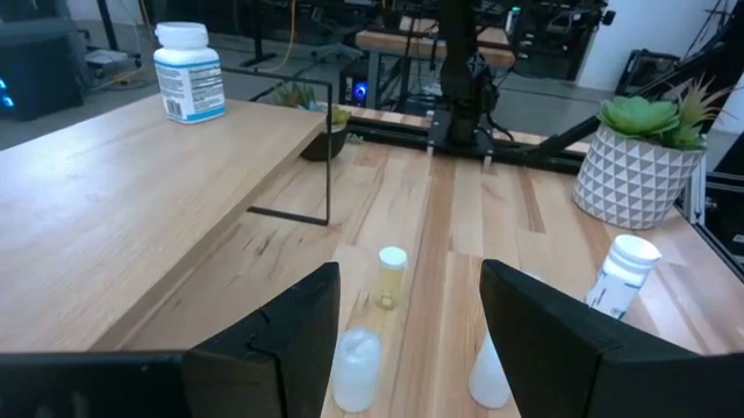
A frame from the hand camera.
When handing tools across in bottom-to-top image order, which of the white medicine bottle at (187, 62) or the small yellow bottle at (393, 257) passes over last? The white medicine bottle
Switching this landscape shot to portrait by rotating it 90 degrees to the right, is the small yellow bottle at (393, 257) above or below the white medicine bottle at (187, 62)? Below
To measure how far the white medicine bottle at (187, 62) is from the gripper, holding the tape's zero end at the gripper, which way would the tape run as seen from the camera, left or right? Left
